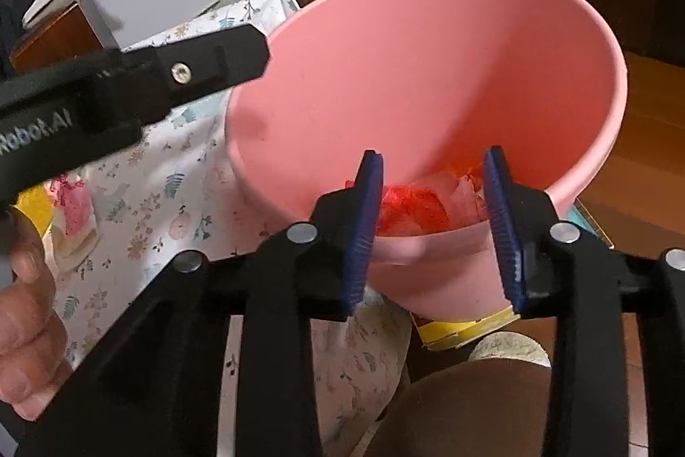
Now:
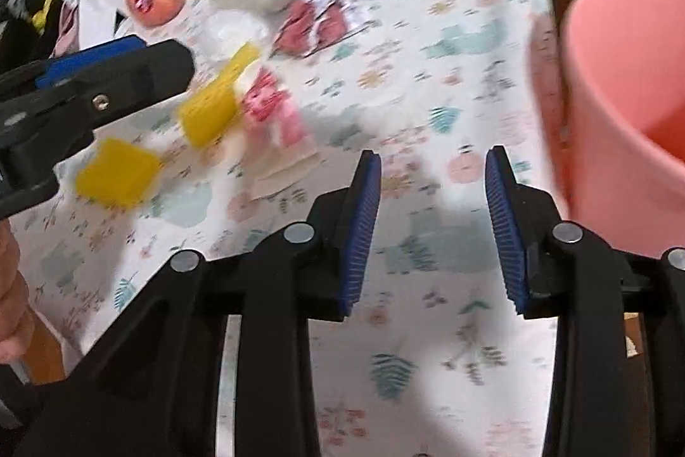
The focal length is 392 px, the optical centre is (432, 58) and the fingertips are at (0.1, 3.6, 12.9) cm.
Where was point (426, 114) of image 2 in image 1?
[163, 182]
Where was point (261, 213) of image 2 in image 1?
[72, 283]
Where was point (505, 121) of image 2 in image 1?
[205, 179]
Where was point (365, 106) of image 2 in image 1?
[129, 182]
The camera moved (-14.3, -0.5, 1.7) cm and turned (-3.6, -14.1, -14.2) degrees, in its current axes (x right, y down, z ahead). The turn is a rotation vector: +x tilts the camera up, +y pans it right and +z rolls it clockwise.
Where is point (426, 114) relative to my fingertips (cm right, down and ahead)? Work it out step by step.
Match in image 1: (163, 182)
Lens distortion: too large to triangulate
Depth ≈ 24.9 cm
Right of the camera = (x − centre x) × depth / focal length = (426 − 432) × 24.9 / 392 = -0.4 cm
Down from the camera = (y − centre y) × depth / focal length = (114 − 58) × 24.9 / 392 = 3.6 cm
From the fingertips = (right, down, depth) − fingertips = (-0.4, 3.6, 24.9) − (0.1, 3.6, 12.9) = (-0.5, 0.0, 12.0) cm
If I closed now, would that point be between the fingertips? no
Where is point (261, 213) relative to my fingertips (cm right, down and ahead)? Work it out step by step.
Match in image 1: (72, 283)
Lens distortion: too large to triangulate
Depth ≈ 20.3 cm
Right of the camera ≈ -10.1 cm
Down from the camera ≈ 9.2 cm
From the fingertips = (right, down, depth) − fingertips = (-10.1, 9.2, 20.3) − (0.1, 3.6, 12.9) = (-10.2, 5.6, 7.4) cm
If I closed now, would that point be between the fingertips? no
